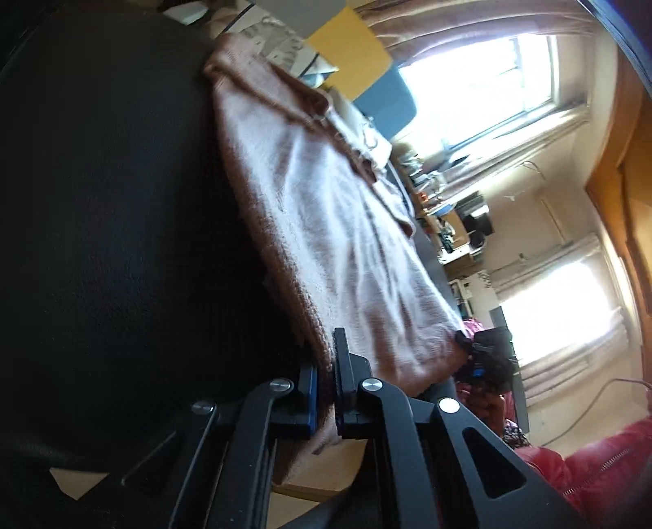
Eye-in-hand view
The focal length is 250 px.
<question>So how far away from us is pixel (x=419, y=112) in this picture? Report lengths in cm. Reply in plain English.</question>
<answer>115.7 cm, roughly.</answer>
<question>What depth does the camera see pixel (x=107, y=277) at? Report lengths in cm. Reply in plain English.</question>
<answer>Depth: 9.1 cm.</answer>
<question>How far is it from pixel (x=419, y=112) over to pixel (x=204, y=286)? Report lengths in cm. Reply in plain English.</question>
<answer>My estimate is 152.3 cm.</answer>
<question>How far is it from pixel (x=236, y=67) over to pixel (x=534, y=237)? Report lengths in cm. Reply in plain English.</question>
<answer>Roughly 347.4 cm.</answer>
<question>What's the z-distance of pixel (x=499, y=309) from the camera? Report lengths in cm. Reply in plain English.</question>
<answer>Estimated at 252.2 cm.</answer>
<question>Tell me the distance between the camera and pixel (x=532, y=328). Report lengths in cm. Reply in plain English.</question>
<answer>Close to 222.7 cm.</answer>
<question>Which is closest to the camera between pixel (x=534, y=237) and pixel (x=204, y=286)? Reply in plain English.</question>
<answer>Looks like pixel (x=204, y=286).</answer>
<question>Say how far pixel (x=107, y=277) is from pixel (x=532, y=328). Report lengths in cm. Reply in plain English.</question>
<answer>~353.7 cm</answer>
